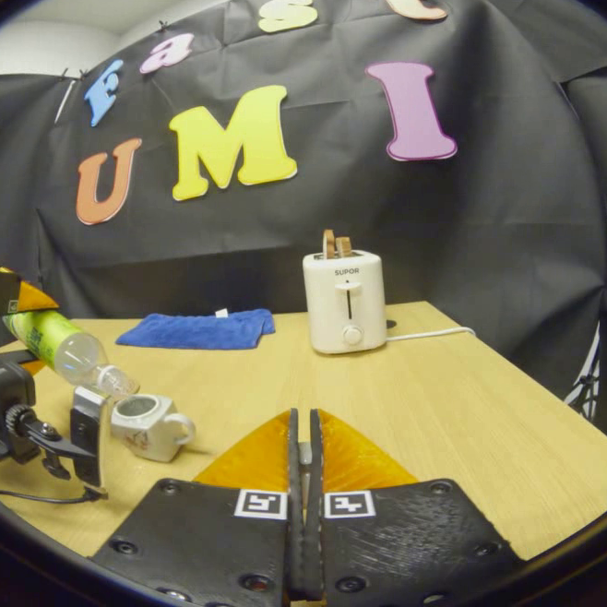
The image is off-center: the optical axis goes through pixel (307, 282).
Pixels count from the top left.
Q: Where is the white toaster located with respect to the camera? Answer as x, y, z in m, with axes x right, y down, z forward.
A: 0.053, -0.005, 0.427
